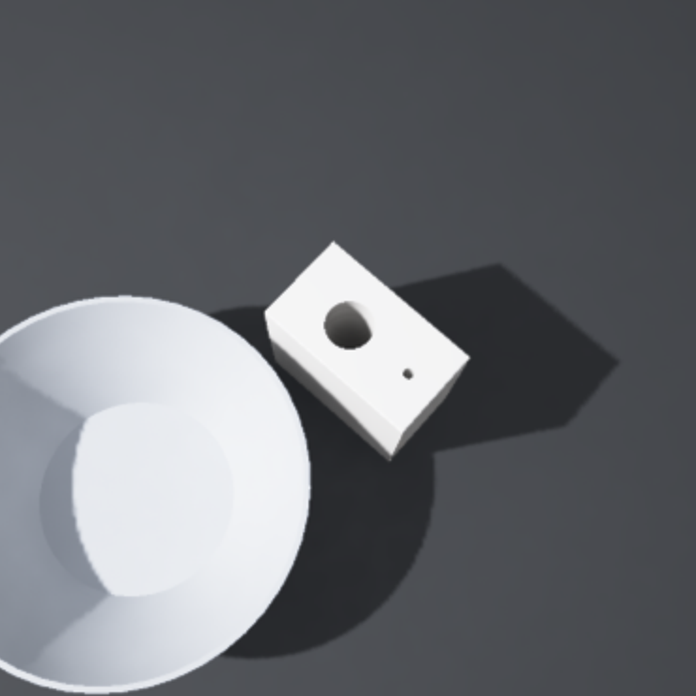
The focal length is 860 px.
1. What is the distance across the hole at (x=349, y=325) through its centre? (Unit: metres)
0.021
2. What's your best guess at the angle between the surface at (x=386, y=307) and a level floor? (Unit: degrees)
0
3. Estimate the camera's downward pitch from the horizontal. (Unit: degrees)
74
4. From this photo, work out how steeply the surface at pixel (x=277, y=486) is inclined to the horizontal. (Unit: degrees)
55
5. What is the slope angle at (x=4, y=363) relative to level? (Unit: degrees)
58
